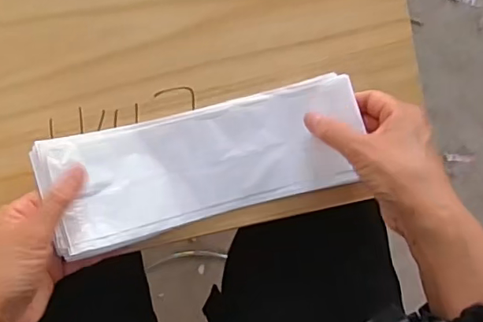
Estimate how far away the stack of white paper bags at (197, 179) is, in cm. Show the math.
Edges: (38, 192), (361, 117)
True size ~ 25.6 cm
Apparent size = sqrt((361 - 38)**2 + (192 - 117)**2) = 332 px
Focal length ~ 520 px
Depth = focal length * true size / apparent size = 520 * 25.6 / 332 = 40.1 cm
